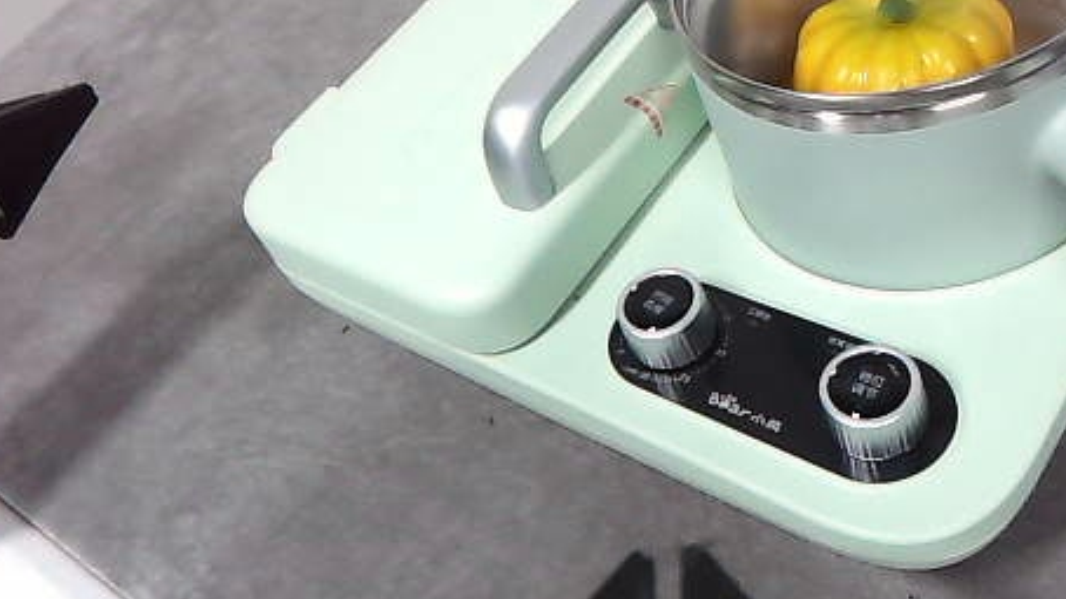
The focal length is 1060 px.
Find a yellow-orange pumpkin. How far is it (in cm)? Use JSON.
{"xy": [900, 31], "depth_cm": 38.4}
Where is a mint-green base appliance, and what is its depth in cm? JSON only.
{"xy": [599, 362], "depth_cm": 39.9}
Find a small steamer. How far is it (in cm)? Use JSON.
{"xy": [926, 172], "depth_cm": 32.9}
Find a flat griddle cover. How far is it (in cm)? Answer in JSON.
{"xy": [444, 149], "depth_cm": 44.8}
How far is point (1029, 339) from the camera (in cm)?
35.2
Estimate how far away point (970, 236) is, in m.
0.35
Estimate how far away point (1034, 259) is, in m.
0.37
